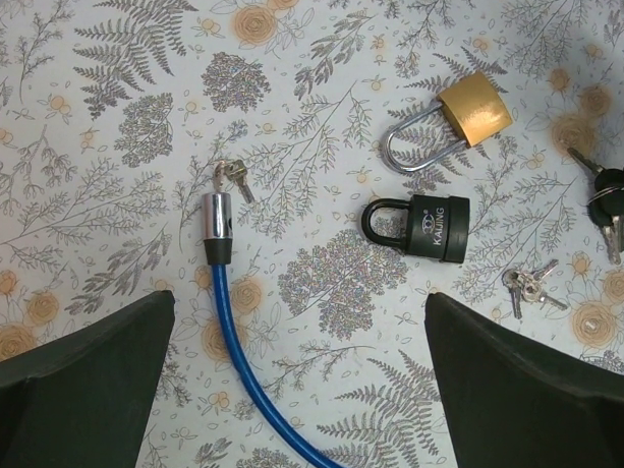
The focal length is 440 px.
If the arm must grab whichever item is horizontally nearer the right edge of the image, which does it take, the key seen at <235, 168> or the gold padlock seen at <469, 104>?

The gold padlock

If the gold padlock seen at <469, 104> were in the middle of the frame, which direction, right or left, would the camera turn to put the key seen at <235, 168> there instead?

Left

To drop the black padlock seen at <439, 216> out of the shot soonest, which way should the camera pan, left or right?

Left

